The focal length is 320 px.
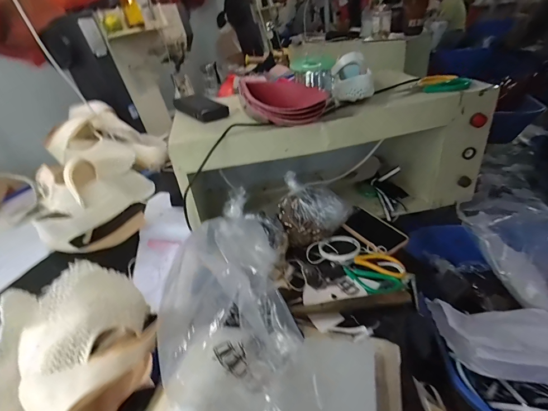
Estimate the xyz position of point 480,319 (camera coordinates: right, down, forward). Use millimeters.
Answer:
(422, 233, 653)

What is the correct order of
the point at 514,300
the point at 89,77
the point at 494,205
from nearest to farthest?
the point at 514,300, the point at 494,205, the point at 89,77

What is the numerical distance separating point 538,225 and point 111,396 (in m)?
0.825

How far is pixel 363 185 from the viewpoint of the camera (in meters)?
0.863

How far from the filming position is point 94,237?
711 mm

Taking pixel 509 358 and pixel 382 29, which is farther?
pixel 382 29

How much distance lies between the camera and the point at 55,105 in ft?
7.177

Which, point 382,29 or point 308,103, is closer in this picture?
point 308,103

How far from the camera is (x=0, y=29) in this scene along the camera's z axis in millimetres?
1857

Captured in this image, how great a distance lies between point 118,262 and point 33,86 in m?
2.047

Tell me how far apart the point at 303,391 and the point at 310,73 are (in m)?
0.571

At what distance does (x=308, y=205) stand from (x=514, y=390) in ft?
1.587

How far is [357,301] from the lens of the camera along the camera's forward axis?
21.78 inches

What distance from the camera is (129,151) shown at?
878mm

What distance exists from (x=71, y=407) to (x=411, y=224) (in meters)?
0.767

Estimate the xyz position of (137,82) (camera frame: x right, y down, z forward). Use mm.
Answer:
(-486, -438, 1140)

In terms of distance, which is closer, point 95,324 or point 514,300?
point 95,324

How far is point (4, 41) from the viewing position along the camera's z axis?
189.1 cm

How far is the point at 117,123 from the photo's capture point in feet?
3.152

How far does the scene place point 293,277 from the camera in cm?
63.8

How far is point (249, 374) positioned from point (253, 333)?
57 mm

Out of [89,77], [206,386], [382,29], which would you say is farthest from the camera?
[382,29]

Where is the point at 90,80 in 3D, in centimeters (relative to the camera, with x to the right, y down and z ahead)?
(-59.5, -40.5, 103.5)
